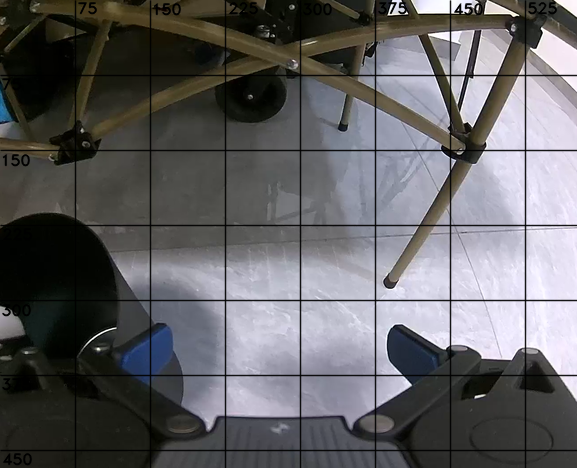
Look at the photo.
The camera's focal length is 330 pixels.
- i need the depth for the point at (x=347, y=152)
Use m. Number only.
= 0.743
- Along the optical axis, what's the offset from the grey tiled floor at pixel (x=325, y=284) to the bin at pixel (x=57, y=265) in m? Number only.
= -0.246
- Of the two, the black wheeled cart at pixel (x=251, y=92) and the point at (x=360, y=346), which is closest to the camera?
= point at (x=360, y=346)
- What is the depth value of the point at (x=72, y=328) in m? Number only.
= 0.381
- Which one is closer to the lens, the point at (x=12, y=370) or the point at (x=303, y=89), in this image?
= point at (x=12, y=370)
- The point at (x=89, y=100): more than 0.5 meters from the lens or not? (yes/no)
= yes
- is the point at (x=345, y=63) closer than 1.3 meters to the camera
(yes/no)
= yes
